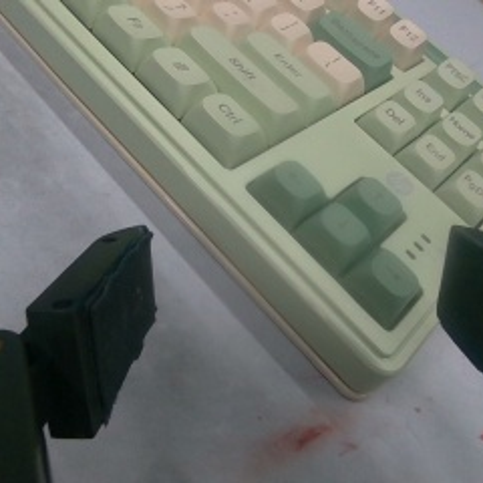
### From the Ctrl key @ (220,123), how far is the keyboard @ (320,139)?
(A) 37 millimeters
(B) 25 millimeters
(A)

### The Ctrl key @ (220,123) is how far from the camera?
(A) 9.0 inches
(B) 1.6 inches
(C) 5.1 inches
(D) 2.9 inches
(C)

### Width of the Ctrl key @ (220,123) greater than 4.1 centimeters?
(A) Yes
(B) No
(B)

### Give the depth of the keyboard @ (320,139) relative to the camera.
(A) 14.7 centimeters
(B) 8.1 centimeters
(A)

